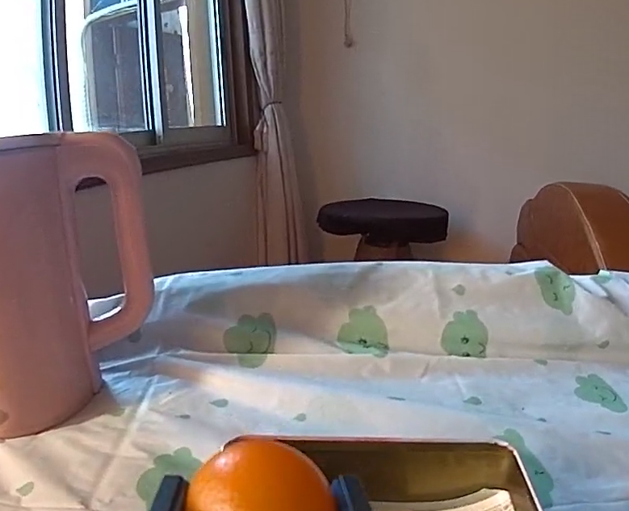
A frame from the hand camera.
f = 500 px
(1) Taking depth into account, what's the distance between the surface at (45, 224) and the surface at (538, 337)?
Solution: 42.0 centimeters
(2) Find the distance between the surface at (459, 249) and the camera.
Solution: 257.0 centimeters
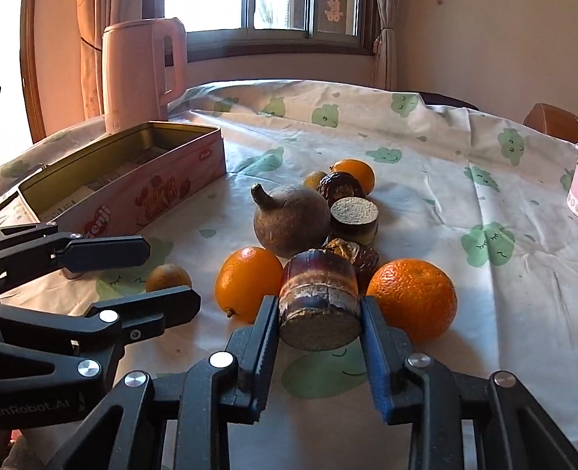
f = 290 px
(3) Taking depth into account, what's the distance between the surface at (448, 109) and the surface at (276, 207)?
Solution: 37.0 centimeters
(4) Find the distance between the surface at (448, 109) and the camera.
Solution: 37.4 centimeters
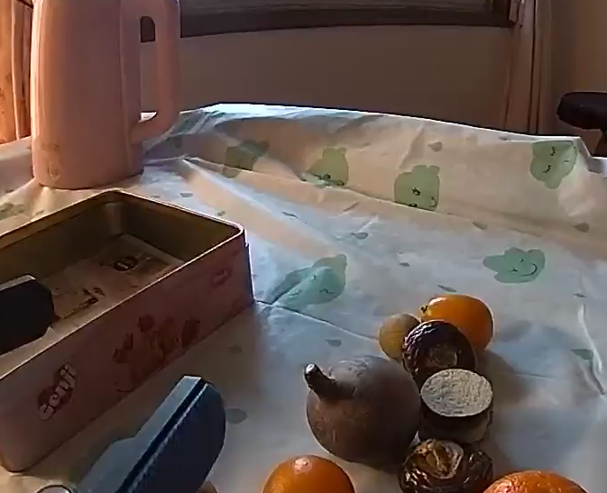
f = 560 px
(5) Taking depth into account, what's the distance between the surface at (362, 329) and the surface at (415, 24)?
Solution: 180.9 centimeters
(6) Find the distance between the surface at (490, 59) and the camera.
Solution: 220.9 centimeters
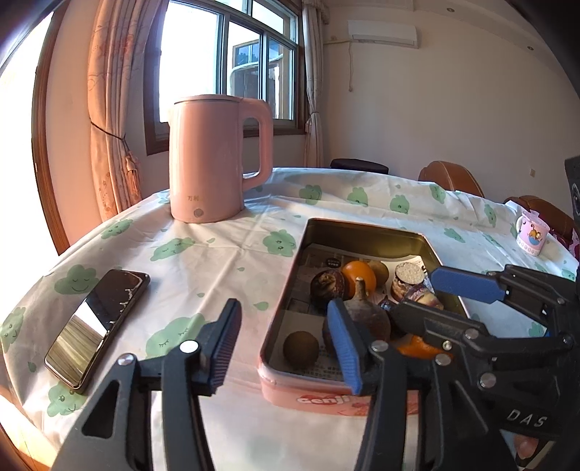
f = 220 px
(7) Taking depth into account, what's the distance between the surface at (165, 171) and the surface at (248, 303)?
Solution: 104.7 centimeters
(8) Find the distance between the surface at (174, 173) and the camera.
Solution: 32.2 centimeters
